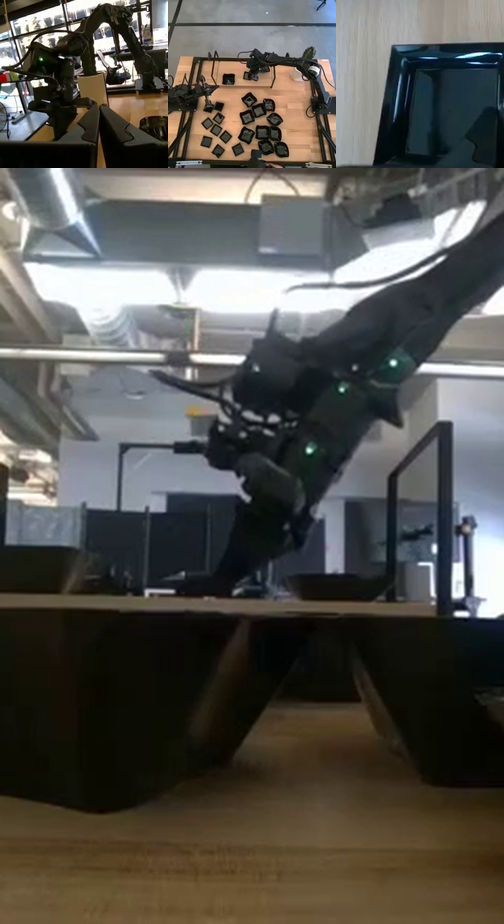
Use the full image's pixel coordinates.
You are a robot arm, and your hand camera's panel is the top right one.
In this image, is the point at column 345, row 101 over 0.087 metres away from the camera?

Yes.

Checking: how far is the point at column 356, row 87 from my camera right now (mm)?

Approximately 176 millimetres.

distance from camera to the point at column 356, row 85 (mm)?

Approximately 176 millimetres.

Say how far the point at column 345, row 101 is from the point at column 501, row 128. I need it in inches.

Approximately 5 inches.

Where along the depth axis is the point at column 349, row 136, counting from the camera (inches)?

Approximately 7 inches.

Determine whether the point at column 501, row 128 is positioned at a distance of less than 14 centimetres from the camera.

Yes.

